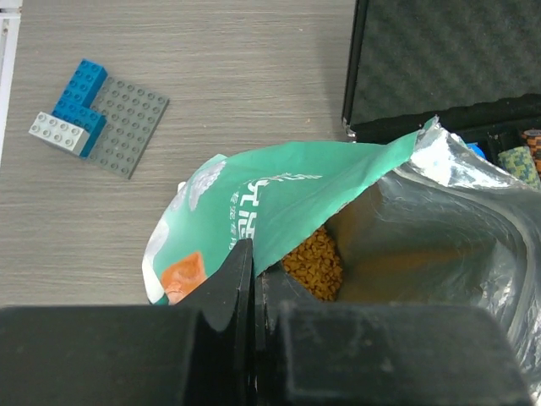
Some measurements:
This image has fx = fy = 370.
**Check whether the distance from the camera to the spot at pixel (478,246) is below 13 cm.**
No.

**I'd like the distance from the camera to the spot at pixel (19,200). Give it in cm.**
48.0 cm.

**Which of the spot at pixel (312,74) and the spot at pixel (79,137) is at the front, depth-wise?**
The spot at pixel (79,137).

